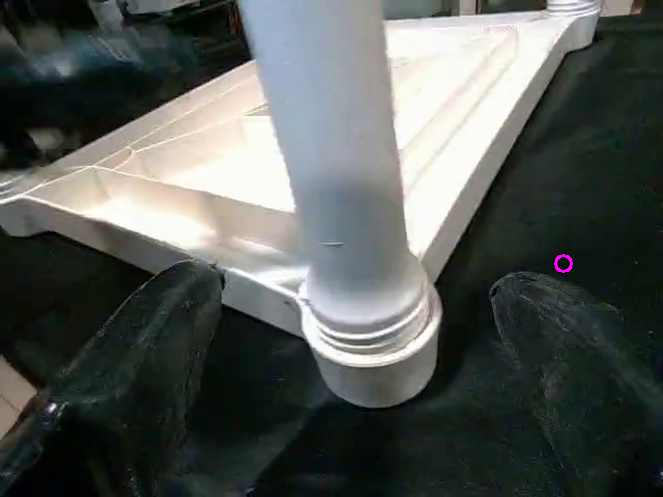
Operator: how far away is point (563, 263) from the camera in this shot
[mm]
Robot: approx. 195 mm
